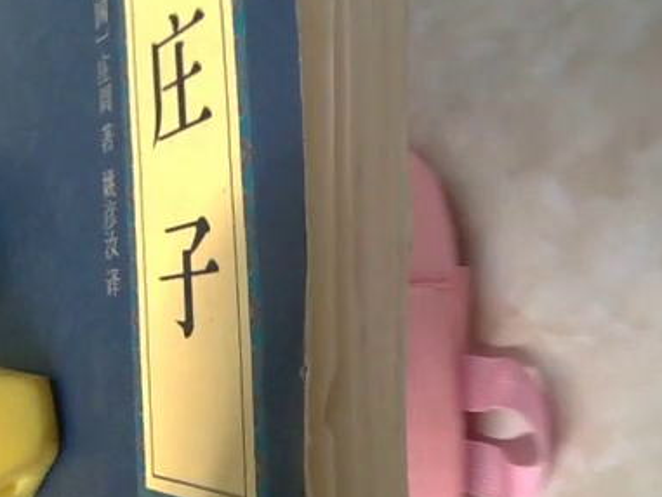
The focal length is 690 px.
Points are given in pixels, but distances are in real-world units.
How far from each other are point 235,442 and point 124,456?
0.034m

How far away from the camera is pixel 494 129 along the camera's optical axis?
1.028 ft

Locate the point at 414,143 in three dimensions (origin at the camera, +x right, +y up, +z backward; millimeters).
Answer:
(45, 56, -373)

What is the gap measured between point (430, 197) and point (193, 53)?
24.4cm

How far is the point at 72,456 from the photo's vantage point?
0.127 meters

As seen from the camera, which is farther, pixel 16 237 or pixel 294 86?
pixel 16 237

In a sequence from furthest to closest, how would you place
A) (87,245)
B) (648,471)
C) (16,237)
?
(648,471)
(16,237)
(87,245)

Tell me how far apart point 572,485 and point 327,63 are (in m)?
0.223

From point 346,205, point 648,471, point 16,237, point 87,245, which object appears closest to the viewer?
point 346,205

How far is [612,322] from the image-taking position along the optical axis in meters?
0.242

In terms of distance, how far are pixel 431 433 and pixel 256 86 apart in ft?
0.718

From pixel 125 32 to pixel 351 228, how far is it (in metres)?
0.057

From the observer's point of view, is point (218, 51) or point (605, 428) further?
point (605, 428)

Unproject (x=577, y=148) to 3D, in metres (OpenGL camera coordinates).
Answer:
(0.098, 0.040, -0.266)

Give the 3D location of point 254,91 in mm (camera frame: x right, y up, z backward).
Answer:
(-9, 19, -88)

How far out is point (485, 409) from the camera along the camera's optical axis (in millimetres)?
287

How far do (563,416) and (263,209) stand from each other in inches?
8.34

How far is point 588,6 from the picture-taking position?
0.881 feet

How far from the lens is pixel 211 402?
93 millimetres

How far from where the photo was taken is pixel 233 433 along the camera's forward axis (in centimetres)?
8.8

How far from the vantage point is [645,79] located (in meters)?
0.240

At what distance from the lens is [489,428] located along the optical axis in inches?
11.52
